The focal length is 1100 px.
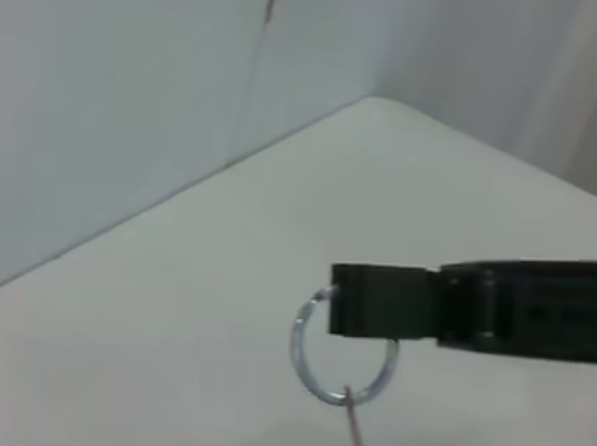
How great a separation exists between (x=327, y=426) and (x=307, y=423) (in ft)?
0.034

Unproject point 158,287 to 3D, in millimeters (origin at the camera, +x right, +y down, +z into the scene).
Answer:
(-73, 34, 577)

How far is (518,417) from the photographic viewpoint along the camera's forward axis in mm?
581

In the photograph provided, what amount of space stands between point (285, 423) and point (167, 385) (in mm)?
59

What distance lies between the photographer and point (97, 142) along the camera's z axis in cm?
54.4

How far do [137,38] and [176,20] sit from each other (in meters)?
0.032

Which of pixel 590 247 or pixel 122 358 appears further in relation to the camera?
pixel 590 247

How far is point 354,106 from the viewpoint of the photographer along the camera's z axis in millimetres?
815

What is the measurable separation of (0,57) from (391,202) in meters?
0.330

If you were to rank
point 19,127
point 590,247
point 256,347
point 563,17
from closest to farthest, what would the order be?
point 19,127, point 256,347, point 590,247, point 563,17

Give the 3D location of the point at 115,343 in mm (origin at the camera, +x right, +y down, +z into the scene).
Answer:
(-89, 59, 532)

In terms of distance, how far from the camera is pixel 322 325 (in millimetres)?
592

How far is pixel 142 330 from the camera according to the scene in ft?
1.788

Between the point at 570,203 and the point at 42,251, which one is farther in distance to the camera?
the point at 570,203

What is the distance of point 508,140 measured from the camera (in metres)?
1.235

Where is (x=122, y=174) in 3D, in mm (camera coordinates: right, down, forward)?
(-94, -26, 583)

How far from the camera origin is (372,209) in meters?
0.704

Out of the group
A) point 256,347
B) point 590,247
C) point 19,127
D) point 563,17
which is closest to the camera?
point 19,127

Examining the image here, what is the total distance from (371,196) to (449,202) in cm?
5.6

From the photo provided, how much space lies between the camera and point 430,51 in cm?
89.1

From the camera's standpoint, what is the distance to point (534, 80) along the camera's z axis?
1195 millimetres

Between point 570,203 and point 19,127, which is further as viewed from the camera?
point 570,203

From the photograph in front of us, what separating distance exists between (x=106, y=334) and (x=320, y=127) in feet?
0.944
